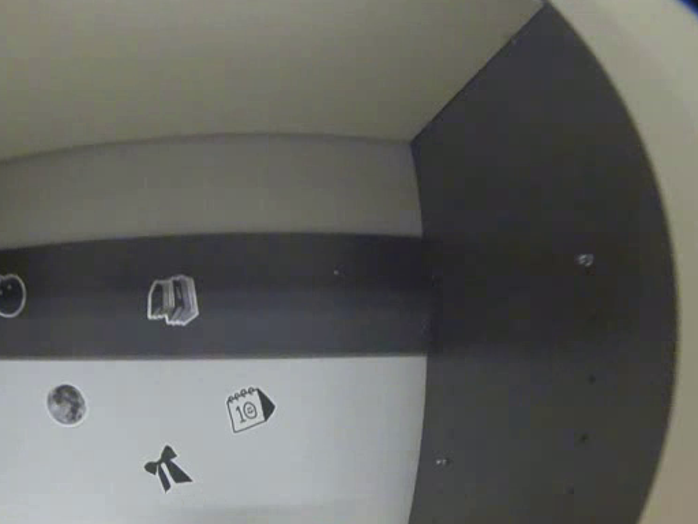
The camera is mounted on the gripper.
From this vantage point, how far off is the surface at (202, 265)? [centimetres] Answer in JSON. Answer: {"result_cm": 36.0}
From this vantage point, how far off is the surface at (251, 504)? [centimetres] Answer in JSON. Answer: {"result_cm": 32.8}
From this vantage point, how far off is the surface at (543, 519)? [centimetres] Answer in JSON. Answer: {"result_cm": 18.2}
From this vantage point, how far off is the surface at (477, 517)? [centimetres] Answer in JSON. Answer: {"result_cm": 24.8}
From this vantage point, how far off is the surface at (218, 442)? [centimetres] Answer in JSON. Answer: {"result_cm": 33.3}
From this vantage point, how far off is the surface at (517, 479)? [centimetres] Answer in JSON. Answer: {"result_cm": 21.8}
